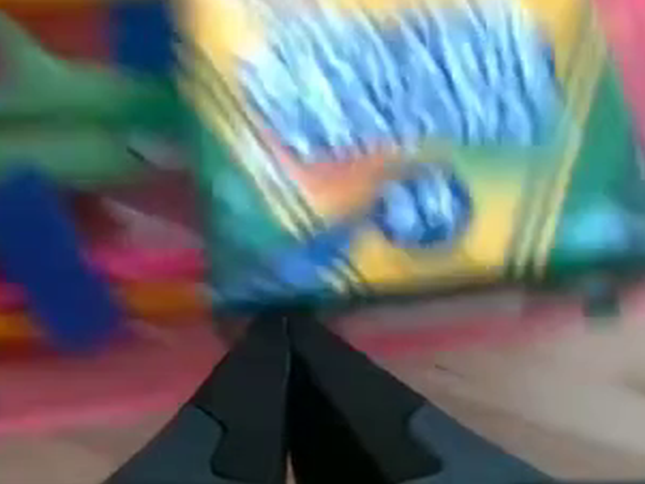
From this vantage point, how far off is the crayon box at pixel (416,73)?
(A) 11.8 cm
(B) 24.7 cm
(A)
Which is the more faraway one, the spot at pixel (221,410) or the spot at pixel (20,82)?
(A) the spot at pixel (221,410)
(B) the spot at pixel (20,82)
(B)
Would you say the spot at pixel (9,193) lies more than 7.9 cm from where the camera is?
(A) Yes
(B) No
(A)
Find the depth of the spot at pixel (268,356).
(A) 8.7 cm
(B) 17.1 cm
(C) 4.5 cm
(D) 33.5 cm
(A)
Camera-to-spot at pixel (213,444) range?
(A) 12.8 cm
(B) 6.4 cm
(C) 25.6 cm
(B)
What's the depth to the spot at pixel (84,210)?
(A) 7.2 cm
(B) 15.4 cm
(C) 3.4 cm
(B)
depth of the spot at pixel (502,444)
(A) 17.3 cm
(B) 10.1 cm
(A)
